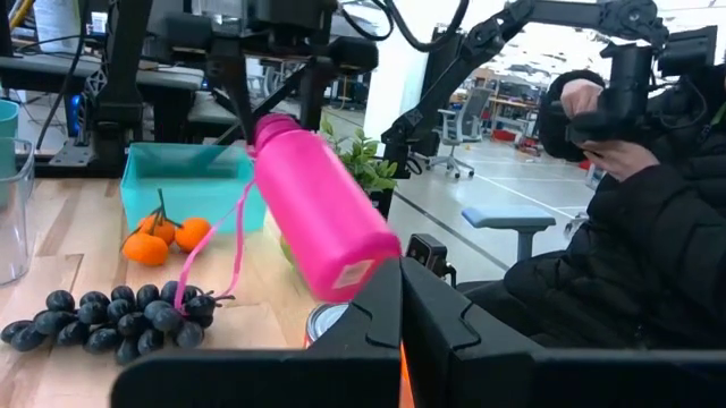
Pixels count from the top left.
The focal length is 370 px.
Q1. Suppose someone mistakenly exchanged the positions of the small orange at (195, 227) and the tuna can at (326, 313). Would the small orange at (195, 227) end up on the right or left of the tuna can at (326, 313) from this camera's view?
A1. right

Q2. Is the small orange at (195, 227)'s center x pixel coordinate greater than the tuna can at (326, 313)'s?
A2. no

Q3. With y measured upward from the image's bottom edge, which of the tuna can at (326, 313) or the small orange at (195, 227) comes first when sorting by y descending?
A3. the small orange

